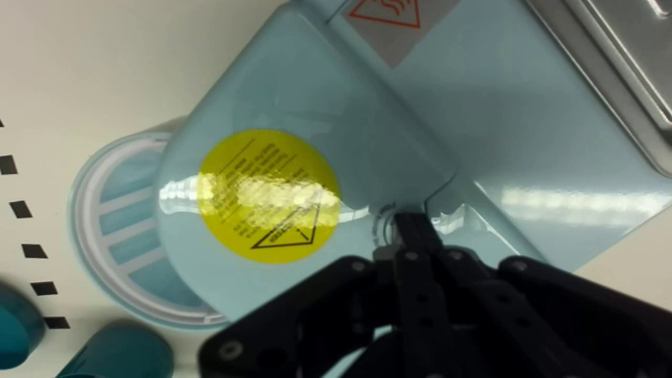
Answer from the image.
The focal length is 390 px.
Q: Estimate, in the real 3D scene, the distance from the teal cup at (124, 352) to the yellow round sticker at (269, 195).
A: About 38.8cm.
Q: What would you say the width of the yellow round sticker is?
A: About 6.5cm.
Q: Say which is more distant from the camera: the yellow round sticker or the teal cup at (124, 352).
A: The teal cup.
